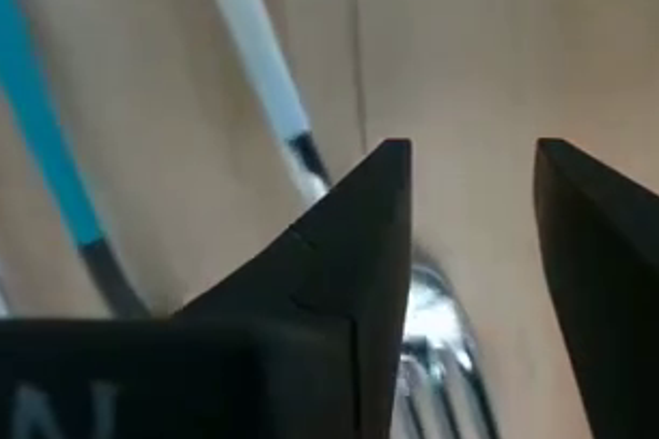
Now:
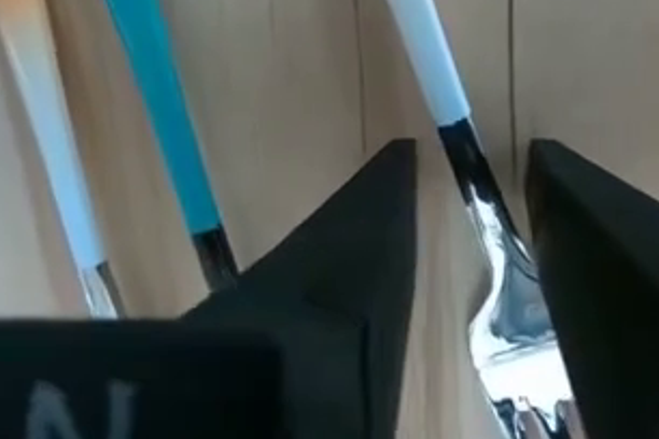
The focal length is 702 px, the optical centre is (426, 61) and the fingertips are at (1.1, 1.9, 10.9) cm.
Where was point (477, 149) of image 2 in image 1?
[315, 159]
